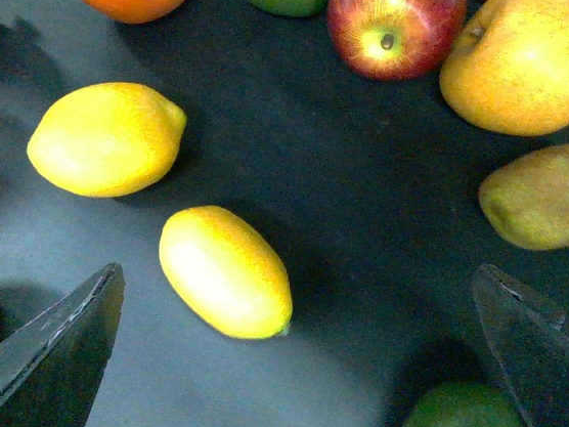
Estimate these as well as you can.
If something is placed just left of the lemon at [105, 141] in the picture, is it on the side of the lemon at [105, 141] that faces the red apple at [397, 4]?
=> no
Moving a pointer leftward across the image, is the red apple at [397, 4] reached after the lemon at [105, 141]?
=> no
